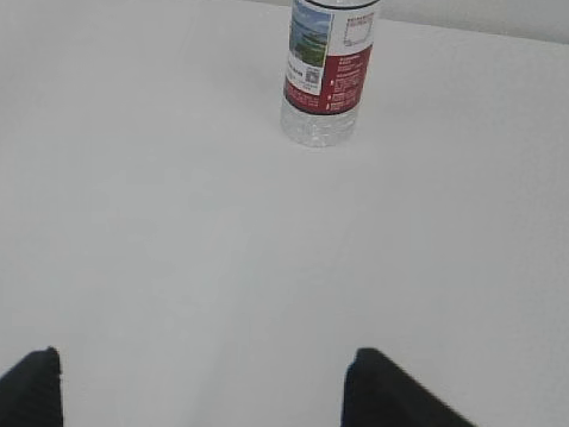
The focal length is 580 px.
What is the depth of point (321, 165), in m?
0.484
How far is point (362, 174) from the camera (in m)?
0.477
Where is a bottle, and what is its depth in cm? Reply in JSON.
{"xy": [336, 16], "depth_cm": 40.4}
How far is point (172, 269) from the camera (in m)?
0.417
